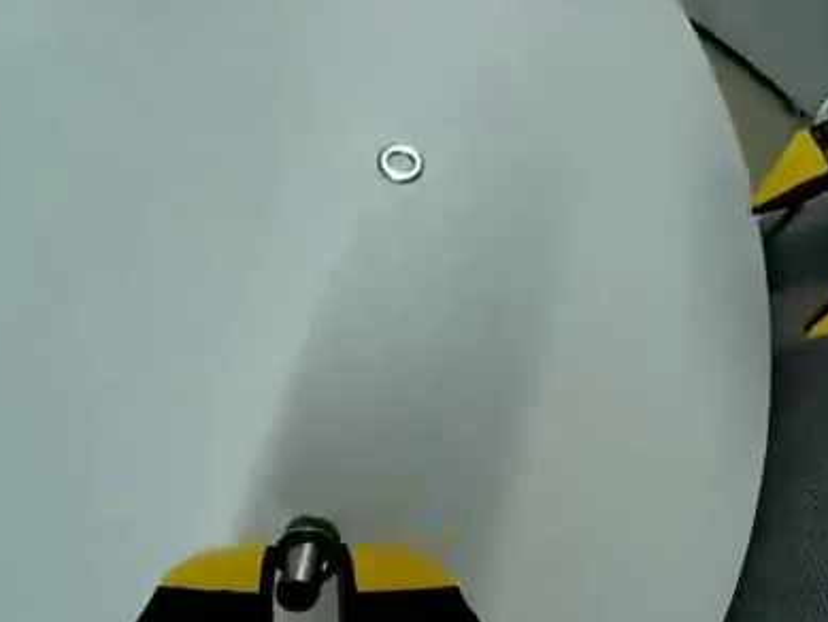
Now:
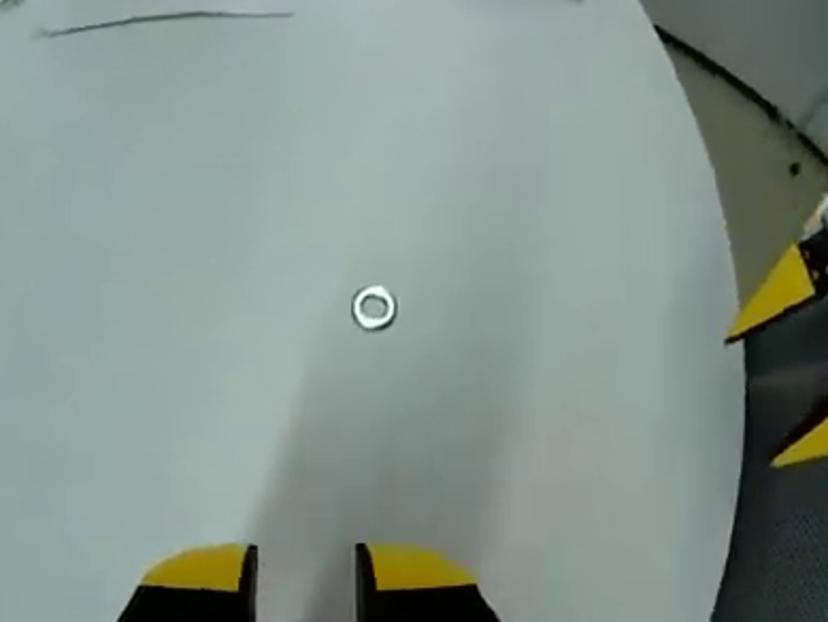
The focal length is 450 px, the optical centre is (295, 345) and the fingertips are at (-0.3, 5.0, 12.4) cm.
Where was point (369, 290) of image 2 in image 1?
[395, 147]
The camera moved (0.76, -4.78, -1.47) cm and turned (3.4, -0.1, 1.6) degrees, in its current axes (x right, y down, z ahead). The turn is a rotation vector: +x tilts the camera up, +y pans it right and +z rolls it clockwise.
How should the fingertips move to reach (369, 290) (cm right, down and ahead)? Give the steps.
Match in image 1: (395, 147)
Lens distortion: too large to triangulate
Depth ≈ 19.2 cm
Right of the camera = (x - centre x) * depth / focal length = (369 - 295) * 19.2 / 450 = 3.2 cm
Down from the camera = (y - centre y) * depth / focal length = (290 - 345) * 19.2 / 450 = -2.3 cm
Offset = (right, down, depth) - fingertips = (3.2, -2.3, 19.2) - (-0.3, 5.0, 12.4) = (3.5, -7.3, 6.8) cm
Between the fingers? no
